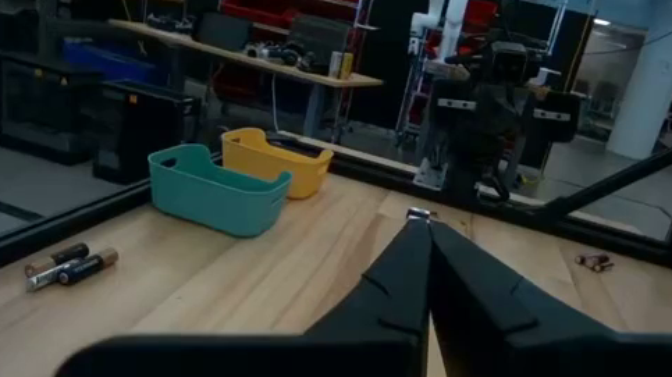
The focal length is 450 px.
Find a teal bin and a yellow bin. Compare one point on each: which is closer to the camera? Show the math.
Teal bin: at (203, 192), depth ≈ 49.3 cm
Yellow bin: at (259, 159), depth ≈ 62.5 cm
Comparison: 49.3 < 62.5
Answer: teal bin
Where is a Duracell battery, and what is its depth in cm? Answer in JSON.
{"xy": [105, 259], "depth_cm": 39.5}
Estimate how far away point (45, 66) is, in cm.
240.5
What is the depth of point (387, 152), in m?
3.701
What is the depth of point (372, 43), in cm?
360.2
